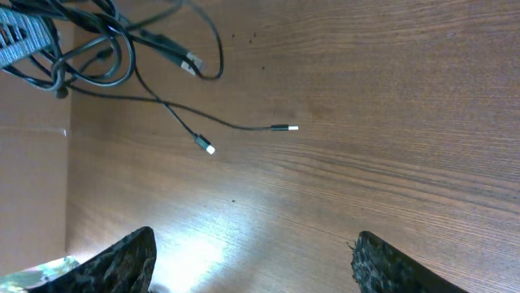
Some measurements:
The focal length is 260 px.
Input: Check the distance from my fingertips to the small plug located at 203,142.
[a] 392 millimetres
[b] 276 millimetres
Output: [a] 392 millimetres
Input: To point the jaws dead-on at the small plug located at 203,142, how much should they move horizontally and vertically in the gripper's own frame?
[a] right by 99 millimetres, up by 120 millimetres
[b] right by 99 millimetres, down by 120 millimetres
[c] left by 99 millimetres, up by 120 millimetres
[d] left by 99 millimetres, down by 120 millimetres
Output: [d] left by 99 millimetres, down by 120 millimetres
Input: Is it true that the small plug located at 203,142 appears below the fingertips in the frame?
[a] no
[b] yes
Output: [a] no
